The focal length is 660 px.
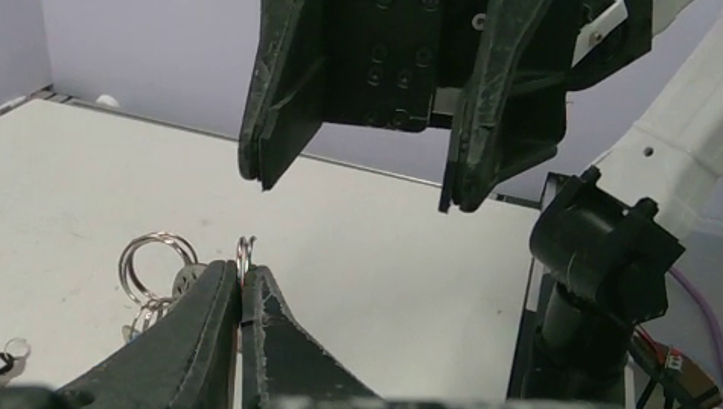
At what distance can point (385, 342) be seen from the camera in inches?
21.63

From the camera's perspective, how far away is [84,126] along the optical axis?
833 millimetres

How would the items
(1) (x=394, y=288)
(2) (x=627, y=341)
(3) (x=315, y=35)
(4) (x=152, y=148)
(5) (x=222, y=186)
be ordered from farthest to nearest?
(4) (x=152, y=148) > (5) (x=222, y=186) > (1) (x=394, y=288) > (2) (x=627, y=341) > (3) (x=315, y=35)

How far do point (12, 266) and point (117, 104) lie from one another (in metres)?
0.438

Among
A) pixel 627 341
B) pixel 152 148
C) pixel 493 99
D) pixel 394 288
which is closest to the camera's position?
pixel 493 99

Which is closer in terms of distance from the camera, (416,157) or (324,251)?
(324,251)

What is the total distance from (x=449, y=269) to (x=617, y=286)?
202mm

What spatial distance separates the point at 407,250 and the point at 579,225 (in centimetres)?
22.1

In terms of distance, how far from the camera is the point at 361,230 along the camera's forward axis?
0.688m

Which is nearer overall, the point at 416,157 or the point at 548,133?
the point at 548,133

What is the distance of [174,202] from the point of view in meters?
0.699

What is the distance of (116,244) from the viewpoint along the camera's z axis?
2.043 ft

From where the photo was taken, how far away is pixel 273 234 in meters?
0.665

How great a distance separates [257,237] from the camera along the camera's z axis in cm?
65.8

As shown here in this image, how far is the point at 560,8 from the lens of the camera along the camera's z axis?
0.197m

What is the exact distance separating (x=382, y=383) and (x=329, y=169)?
341mm

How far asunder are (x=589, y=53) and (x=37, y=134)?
2.340 feet

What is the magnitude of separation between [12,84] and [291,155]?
88.3cm

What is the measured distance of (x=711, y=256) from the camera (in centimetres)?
72.1

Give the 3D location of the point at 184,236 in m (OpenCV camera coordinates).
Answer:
(-0.178, 0.032, 0.645)

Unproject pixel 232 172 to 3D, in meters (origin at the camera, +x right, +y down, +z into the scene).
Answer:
(-0.155, -0.038, 0.768)

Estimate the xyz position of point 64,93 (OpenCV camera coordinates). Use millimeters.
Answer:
(-468, -176, 981)

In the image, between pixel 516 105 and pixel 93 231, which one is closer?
pixel 516 105
